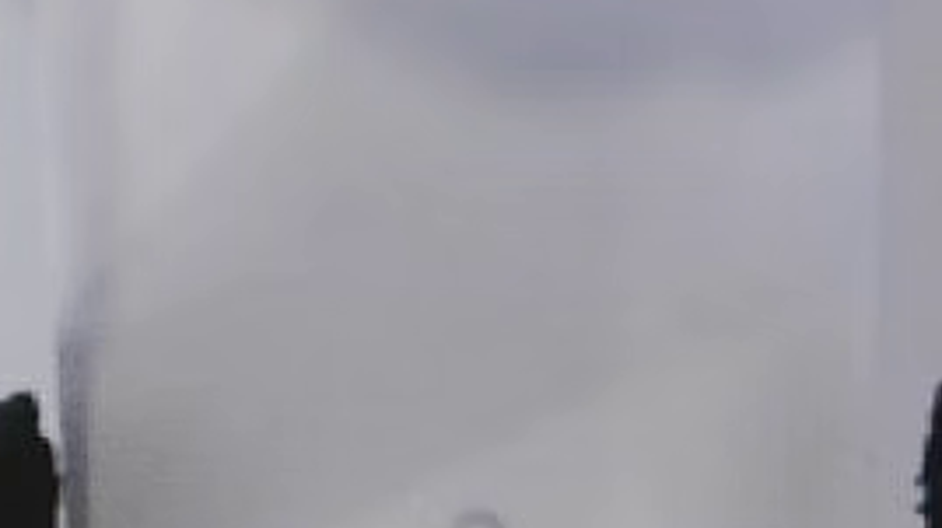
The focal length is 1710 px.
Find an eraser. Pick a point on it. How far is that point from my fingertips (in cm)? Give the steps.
Where the fingertips would meet: pixel (488, 501), depth ≈ 12.1 cm
Eraser: pixel (463, 176), depth ≈ 12.9 cm
Ahead = object depth - fingertip depth = 12.9 - 12.1 = 0.8 cm
Right of the fingertips ≈ -0.2 cm
Down from the fingertips ≈ -2.3 cm
Total distance = √(ahead² + right² + down²) = √(0.8² + (-0.2)² + (-2.3)²) = 2.4 cm
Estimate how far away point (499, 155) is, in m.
0.129
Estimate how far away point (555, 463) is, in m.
0.134
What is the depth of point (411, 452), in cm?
13.3
